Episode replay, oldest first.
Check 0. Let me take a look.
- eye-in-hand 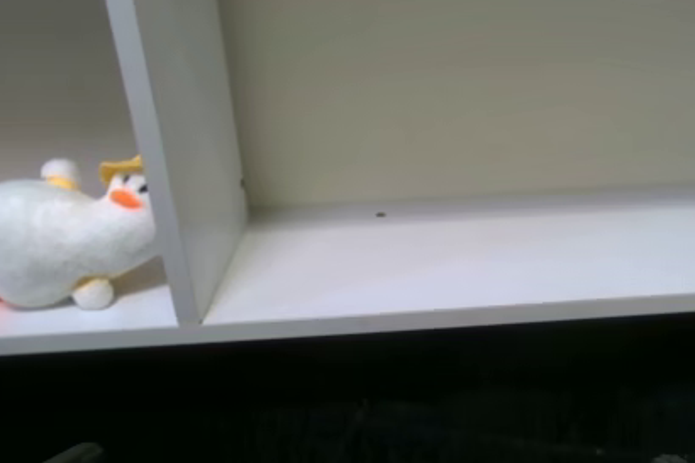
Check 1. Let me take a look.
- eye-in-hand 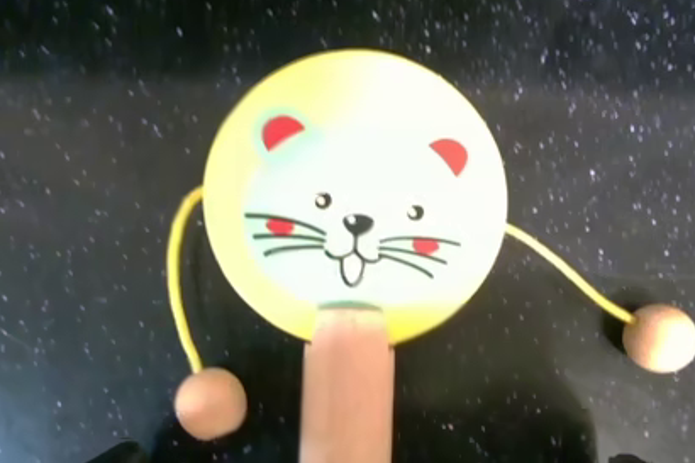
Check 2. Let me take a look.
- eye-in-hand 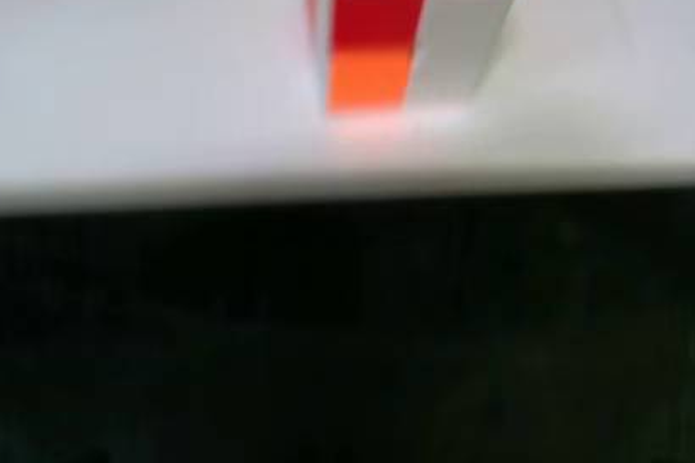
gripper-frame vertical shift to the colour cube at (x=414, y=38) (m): up 0.061
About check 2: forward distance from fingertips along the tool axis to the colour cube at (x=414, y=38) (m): 0.108
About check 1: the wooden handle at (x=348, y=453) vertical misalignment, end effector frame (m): up 0.011
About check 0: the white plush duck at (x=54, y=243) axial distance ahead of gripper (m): 0.213
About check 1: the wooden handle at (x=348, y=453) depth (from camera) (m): 0.086
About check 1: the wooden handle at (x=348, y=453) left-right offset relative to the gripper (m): left 0.005
